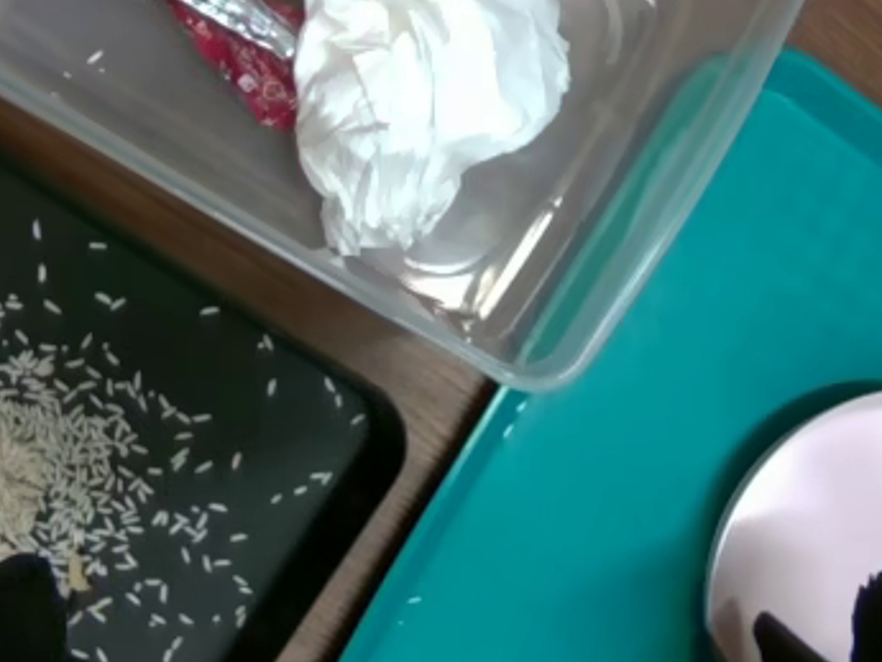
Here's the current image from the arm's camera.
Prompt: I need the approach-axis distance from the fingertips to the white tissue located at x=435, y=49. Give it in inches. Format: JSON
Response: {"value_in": 9.2}

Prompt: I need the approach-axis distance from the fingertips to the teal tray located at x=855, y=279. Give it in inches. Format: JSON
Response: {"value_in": 11.1}

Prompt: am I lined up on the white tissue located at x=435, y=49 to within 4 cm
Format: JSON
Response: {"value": true}

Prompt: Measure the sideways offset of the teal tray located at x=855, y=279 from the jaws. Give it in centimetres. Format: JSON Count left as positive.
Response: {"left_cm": -18.2}

